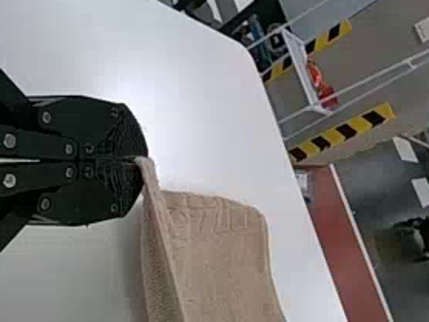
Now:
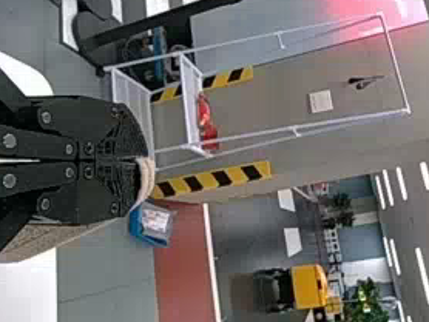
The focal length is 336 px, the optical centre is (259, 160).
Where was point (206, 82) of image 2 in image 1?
[308, 48]
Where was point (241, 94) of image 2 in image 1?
[345, 48]
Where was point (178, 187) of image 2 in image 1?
[308, 149]
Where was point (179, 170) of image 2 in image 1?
[307, 133]
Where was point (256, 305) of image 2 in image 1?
[403, 256]
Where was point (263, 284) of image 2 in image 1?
[404, 235]
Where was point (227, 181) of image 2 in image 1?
[352, 132]
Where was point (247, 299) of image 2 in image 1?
[393, 249]
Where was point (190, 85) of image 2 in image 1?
[297, 54]
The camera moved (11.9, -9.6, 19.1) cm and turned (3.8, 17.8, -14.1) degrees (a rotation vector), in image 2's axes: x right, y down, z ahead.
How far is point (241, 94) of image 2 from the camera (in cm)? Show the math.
In image 1: (345, 48)
Lens distortion: small
With the camera's turn undone = (345, 48) rotated by (-3.8, -17.8, 14.1) degrees = (260, 86)
Parallax in x = 260 - 241 = 19 px
Pixels from centre = 260 - 259 = 1 px
Depth = (focal length * move right - pixels from centre * move ahead) / parallax = (336 * 11.9 - 1 * 19.1) / 19 = (3998.4 - 19.1) / 19 = 3979.3 / 19 = 209.4 cm
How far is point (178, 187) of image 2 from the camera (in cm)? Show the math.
In image 1: (308, 149)
Lens distortion: small
With the camera's turn undone = (308, 149) rotated by (-3.8, -17.8, 14.1) degrees = (202, 171)
Parallax in x = 202 - 178 = 24 px
Pixels from centre = 202 - 259 = -57 px
Depth = (focal length * move right - pixels from centre * move ahead) / parallax = (336 * 11.9 - (-57) * 19.1) / 24 = (3998.4 - (-1088.7)) / 24 = 5087.1 / 24 = 212.0 cm
